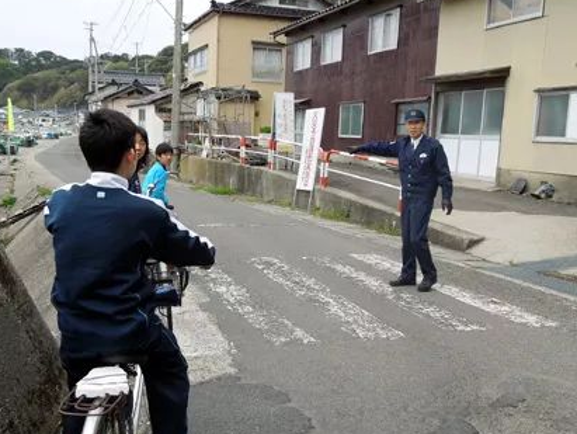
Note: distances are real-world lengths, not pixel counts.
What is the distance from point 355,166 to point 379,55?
12.8 ft

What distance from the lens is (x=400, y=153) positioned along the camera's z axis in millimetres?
7078

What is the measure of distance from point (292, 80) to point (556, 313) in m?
23.4

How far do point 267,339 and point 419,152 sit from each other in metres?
2.88

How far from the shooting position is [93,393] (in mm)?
2210

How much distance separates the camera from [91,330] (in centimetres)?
238

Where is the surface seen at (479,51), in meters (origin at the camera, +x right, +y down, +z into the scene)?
(5.04, -4.38, 16.39)

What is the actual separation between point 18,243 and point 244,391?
778cm

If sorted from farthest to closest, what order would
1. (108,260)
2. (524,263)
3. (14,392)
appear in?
(524,263)
(14,392)
(108,260)

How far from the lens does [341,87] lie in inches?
934

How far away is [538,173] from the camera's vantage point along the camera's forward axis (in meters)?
14.4

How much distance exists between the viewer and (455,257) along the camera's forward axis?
9046 millimetres

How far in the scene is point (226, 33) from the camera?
33167 millimetres

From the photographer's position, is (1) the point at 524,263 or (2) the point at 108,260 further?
(1) the point at 524,263

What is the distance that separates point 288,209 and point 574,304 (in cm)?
853

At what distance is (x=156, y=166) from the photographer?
6605 mm

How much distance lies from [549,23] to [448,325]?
1092 centimetres

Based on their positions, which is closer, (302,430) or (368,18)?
(302,430)

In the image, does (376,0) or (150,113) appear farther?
(150,113)

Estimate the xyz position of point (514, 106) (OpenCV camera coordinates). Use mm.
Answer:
(5472, -2688, 15046)

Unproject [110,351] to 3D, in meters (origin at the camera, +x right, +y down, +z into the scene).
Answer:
(-0.72, 0.54, 2.40)

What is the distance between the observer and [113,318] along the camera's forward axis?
239cm

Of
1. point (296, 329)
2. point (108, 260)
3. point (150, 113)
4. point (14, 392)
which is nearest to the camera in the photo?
point (108, 260)
